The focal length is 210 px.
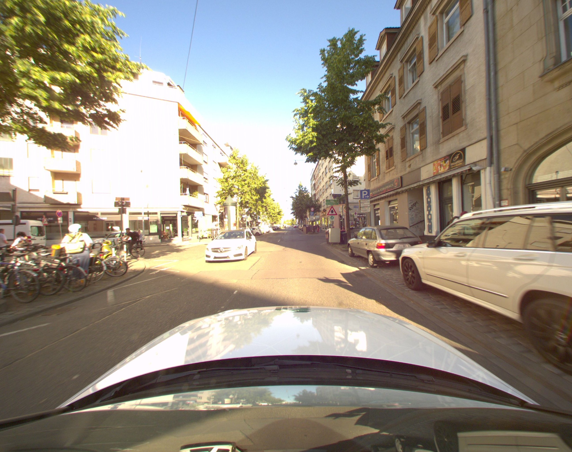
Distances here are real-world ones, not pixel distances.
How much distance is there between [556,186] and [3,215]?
114 feet

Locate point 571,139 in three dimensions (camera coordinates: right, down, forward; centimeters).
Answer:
(761, -226, 578)

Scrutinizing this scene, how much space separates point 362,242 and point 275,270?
3.55 m

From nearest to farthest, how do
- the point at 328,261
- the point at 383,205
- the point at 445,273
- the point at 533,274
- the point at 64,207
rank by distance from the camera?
the point at 533,274 < the point at 445,273 < the point at 328,261 < the point at 383,205 < the point at 64,207

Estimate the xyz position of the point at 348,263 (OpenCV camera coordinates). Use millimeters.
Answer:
(2380, 1566, 8693)

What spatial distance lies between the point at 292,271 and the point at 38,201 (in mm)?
26241

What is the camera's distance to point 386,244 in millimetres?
6912

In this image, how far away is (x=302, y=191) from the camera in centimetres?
6413

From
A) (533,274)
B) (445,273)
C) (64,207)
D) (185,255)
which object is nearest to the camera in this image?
(533,274)

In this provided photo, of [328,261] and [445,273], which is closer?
[445,273]

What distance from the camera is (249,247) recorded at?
10.7m

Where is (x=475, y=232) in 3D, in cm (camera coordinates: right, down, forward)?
(273, 12, 315)

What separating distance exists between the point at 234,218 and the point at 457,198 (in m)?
21.9

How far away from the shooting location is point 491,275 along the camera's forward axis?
9.31ft

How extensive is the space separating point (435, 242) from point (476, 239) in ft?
2.97

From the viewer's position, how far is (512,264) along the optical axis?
8.42ft

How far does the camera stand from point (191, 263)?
31.4 ft

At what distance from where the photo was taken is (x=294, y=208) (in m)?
62.0

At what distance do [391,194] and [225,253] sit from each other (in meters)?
11.3

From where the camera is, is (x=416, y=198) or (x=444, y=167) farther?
(x=416, y=198)

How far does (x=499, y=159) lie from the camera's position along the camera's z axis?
7110 mm

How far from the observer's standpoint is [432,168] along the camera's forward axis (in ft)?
33.7

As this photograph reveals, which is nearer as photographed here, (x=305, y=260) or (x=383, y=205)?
(x=305, y=260)
